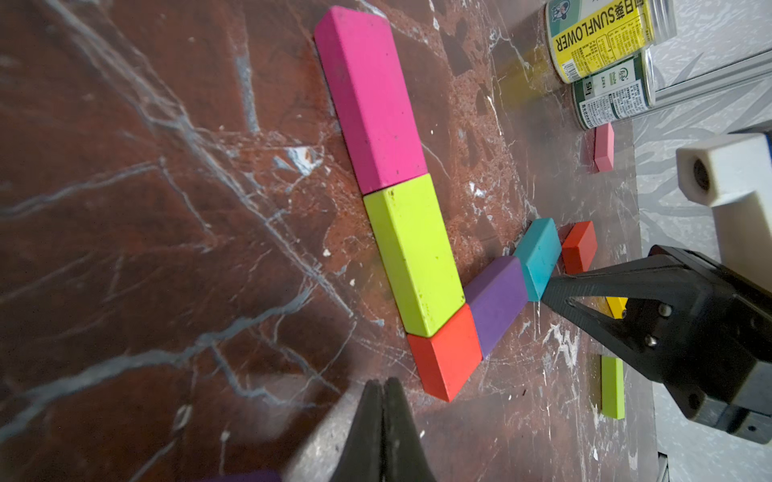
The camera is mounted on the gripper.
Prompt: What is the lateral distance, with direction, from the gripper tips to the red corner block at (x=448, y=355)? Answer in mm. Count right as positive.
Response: 28

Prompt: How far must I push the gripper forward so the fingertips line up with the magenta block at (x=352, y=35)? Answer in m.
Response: 0.054

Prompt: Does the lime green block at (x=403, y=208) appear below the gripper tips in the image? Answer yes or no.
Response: no

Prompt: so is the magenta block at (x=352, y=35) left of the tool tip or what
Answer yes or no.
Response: yes

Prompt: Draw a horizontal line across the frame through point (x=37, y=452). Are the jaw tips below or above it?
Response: above

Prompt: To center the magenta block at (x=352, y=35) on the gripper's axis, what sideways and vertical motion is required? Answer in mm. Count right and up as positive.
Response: (-11, 105)

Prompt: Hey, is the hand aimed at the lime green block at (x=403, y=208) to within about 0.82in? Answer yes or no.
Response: no

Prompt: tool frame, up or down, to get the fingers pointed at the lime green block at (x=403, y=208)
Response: up

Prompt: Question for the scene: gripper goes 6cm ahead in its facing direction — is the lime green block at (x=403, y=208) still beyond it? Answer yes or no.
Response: no

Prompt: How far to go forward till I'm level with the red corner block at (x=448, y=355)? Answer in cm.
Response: 2.1

